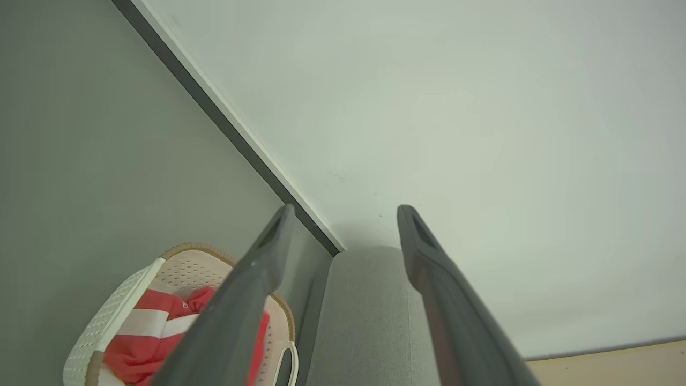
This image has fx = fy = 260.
range offset pixel 582,240 behind pixel 486,44 (cm) ... 28.9
pixel 190,44 depth (from camera) (cm) ... 54.9
pixel 619,252-to-pixel 535,354 depth gap (cm) ... 53.4
